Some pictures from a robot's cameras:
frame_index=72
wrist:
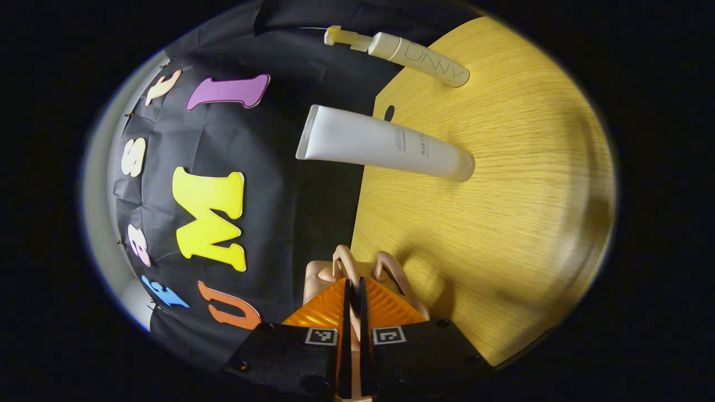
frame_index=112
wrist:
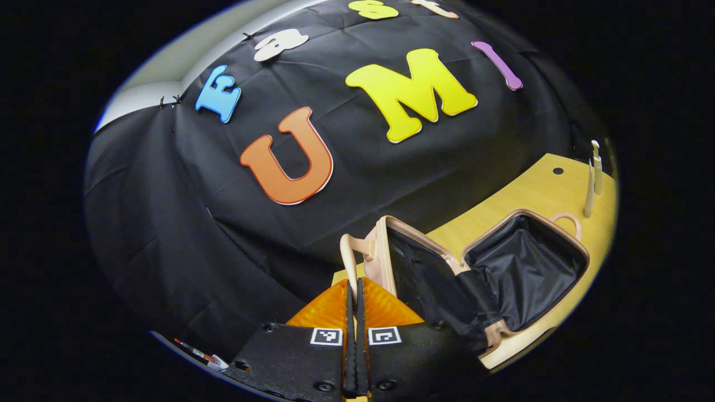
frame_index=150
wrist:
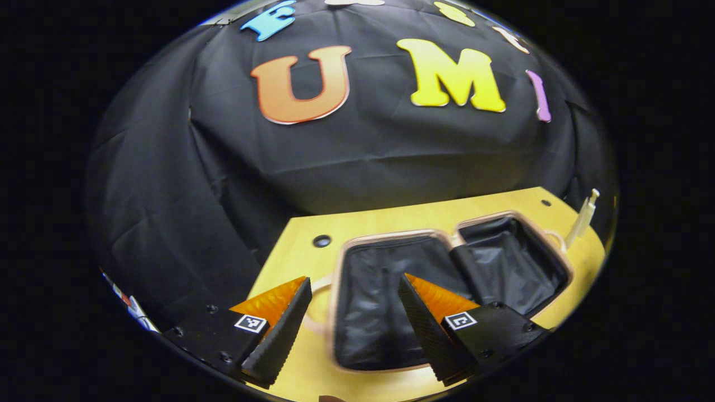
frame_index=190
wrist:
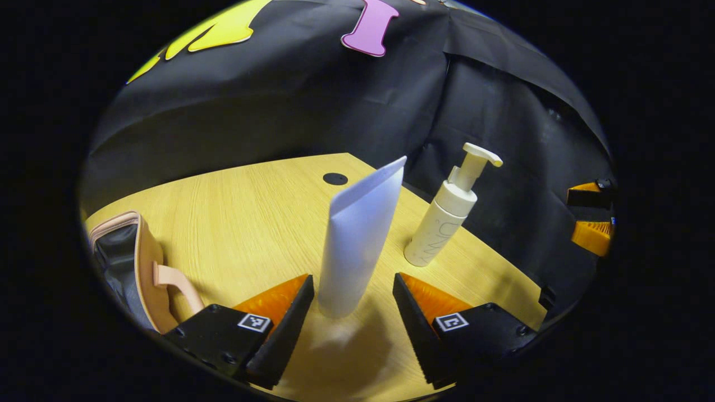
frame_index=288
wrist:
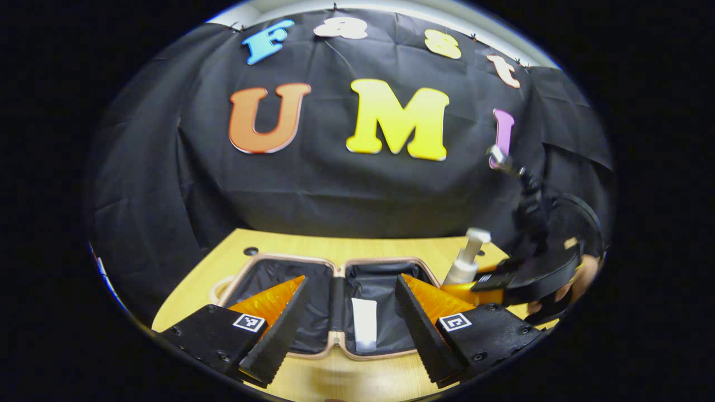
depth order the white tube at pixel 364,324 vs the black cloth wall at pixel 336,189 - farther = The black cloth wall
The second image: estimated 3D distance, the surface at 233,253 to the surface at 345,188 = 48.5 centimeters
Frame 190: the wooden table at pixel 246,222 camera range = 22.4 centimeters
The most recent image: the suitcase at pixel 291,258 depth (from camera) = 41.1 centimeters
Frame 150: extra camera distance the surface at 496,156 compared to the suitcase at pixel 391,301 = 23.6 centimeters
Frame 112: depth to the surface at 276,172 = 52.4 centimeters
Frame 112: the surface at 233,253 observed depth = 50.1 centimeters
